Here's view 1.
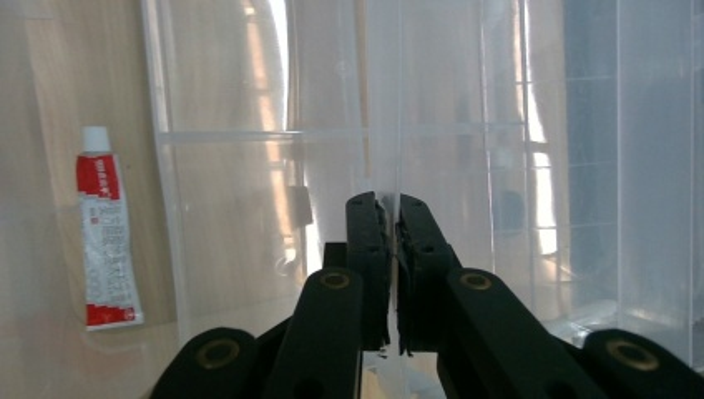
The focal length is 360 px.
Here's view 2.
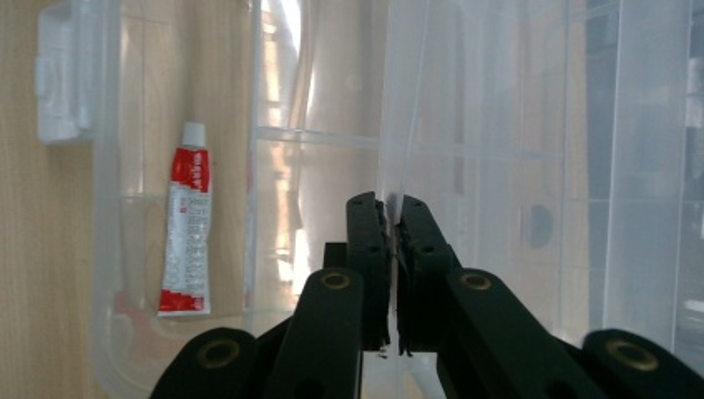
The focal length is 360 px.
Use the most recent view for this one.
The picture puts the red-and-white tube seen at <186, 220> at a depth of 24.1 centimetres.
